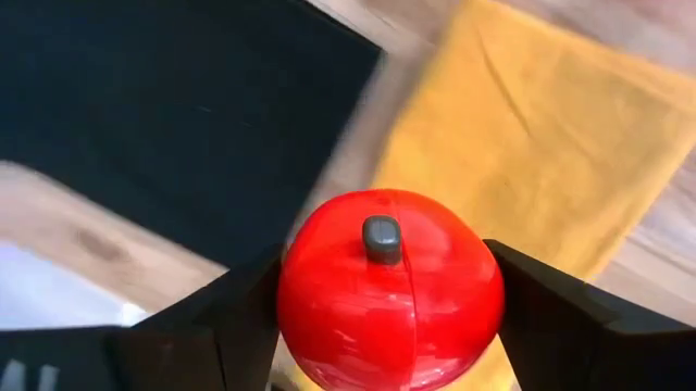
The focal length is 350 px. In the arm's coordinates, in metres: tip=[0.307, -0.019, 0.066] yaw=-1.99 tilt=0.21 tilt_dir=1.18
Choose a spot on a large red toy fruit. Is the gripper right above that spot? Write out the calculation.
Large red toy fruit: at (390, 287)
Where the gripper would land: (388, 256)
Offset right in the picture ~ 0.004 m
Offset up in the picture ~ 0.011 m, after correcting for the viewing angle (in raw pixels, the point is below the landing spot)
Picture right, in the arm's axes = (cos(yaw), sin(yaw)) = (cos(-1.99), sin(-1.99)) = (-0.407, -0.913)
Picture up, in the arm's axes = (-sin(yaw), cos(yaw)) = (0.913, -0.407)
Move = offset right * picture right + offset up * picture up = 0.004 * (-0.407, -0.913) + 0.011 * (0.913, -0.407) = (0.008, -0.008) m
Target = tip + move = (0.307, -0.019) + (0.008, -0.008) = (0.315, -0.027) m
Distance to move = sqrt(0.008**2 + (-0.008)**2) = 0.011 m
Lined up (within 0.02 m)? 0.011 < 0.02, so yes
